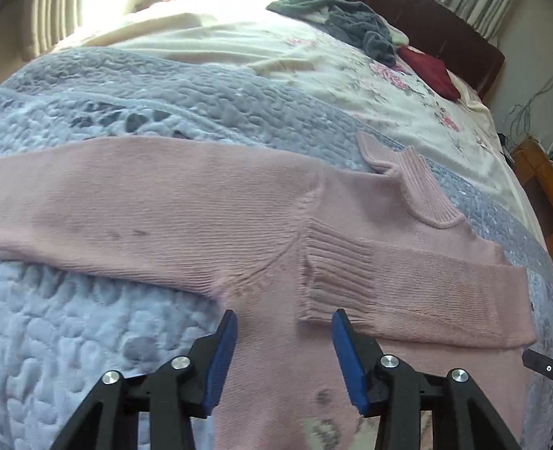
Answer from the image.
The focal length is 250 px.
Input: Depth to the spot at pixel x=328, y=336, please.
Output: 16.3 cm
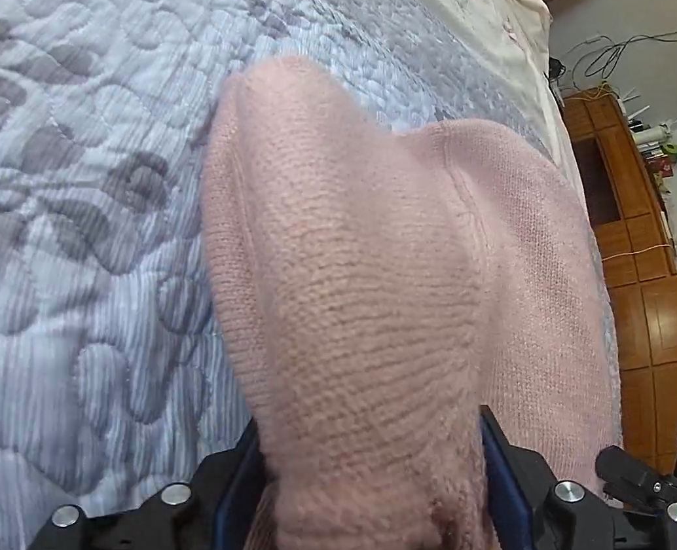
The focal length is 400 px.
Input: Depth to the spot at pixel x=364, y=455, please.
Output: 7.0 cm
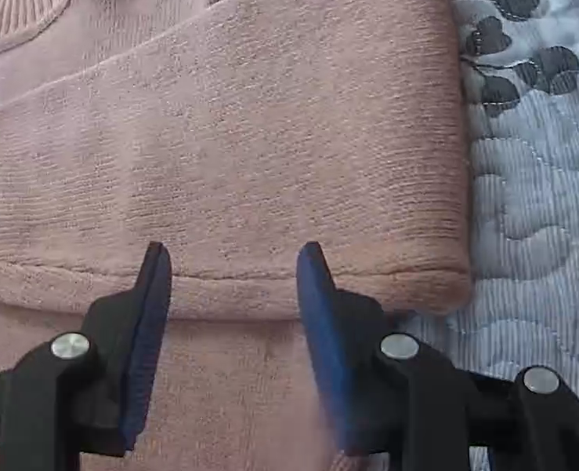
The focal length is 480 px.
Input: Depth to the spot at pixel x=173, y=52, please.
Output: 20.7 cm
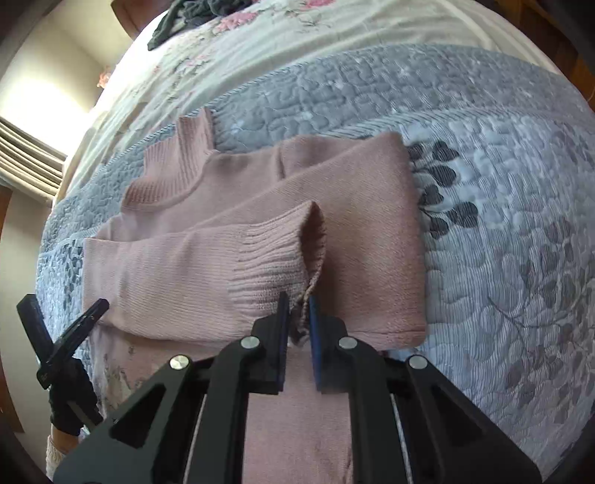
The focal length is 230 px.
Input: Depth to the spot at pixel x=440, y=351, please.
Output: 11.8 cm
